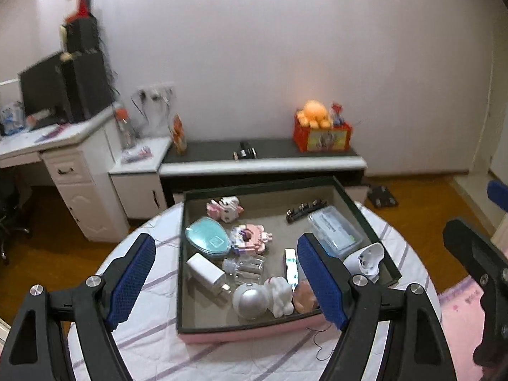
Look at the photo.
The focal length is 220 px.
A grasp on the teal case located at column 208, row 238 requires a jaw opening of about 52 mm.
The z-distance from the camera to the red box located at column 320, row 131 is 1153 mm.
